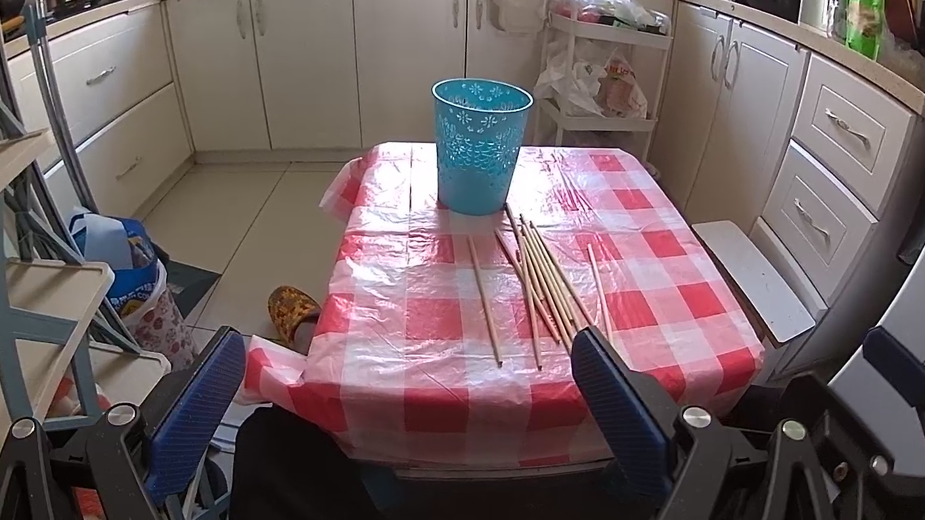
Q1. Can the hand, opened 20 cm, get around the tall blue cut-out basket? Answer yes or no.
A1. yes

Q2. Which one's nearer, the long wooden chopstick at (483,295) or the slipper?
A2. long wooden chopstick

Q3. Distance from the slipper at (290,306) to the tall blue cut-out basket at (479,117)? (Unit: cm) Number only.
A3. 59.8

